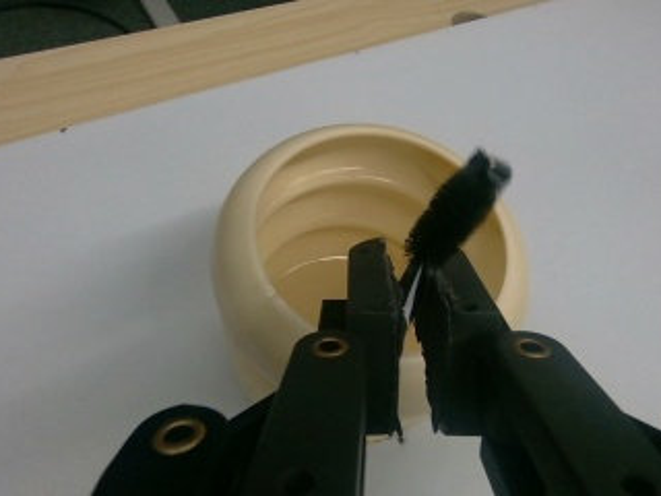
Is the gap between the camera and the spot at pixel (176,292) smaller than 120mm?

no

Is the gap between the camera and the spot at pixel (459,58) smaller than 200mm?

no

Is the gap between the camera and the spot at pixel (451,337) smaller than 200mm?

yes

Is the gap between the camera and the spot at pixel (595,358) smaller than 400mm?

yes

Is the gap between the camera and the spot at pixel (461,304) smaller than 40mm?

no

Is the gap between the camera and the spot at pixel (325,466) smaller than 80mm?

yes

